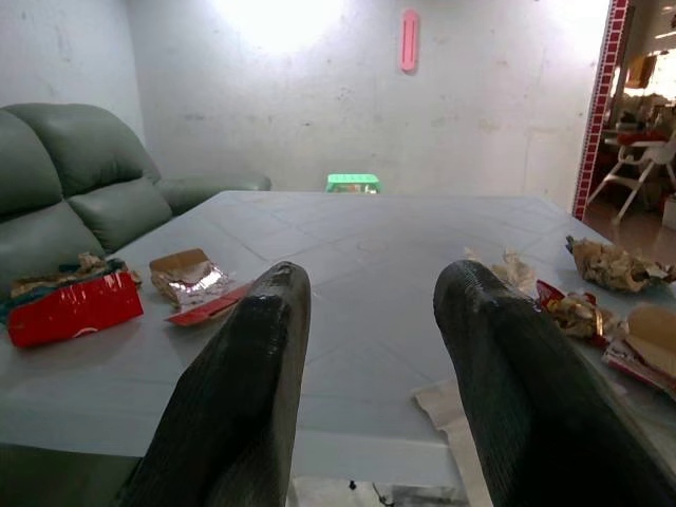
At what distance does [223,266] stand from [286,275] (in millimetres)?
531

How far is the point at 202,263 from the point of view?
21.92 inches

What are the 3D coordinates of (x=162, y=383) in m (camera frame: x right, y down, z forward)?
(-0.144, 0.110, 0.352)

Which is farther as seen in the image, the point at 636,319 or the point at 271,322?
the point at 636,319

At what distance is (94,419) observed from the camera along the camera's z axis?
0.318 meters

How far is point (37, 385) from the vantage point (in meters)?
0.350

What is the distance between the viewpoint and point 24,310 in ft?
1.243

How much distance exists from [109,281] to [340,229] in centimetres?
44.4

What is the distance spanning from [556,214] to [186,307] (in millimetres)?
749

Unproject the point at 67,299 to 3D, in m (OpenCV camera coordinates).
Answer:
(-0.255, 0.047, 0.403)

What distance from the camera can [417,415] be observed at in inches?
12.27

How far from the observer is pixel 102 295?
42.3 centimetres

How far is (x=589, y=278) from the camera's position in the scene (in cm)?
54.8

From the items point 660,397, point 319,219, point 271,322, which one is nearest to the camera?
point 271,322

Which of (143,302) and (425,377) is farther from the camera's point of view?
(143,302)

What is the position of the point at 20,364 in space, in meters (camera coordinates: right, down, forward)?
(-0.277, 0.101, 0.374)

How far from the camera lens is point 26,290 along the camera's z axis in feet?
1.472

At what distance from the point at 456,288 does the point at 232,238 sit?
695 mm

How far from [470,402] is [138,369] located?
359 millimetres

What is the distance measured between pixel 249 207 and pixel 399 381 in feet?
2.166

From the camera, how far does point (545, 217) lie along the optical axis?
0.861 m

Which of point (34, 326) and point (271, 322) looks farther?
point (34, 326)

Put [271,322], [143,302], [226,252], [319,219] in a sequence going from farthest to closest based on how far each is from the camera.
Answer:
[319,219] → [226,252] → [143,302] → [271,322]
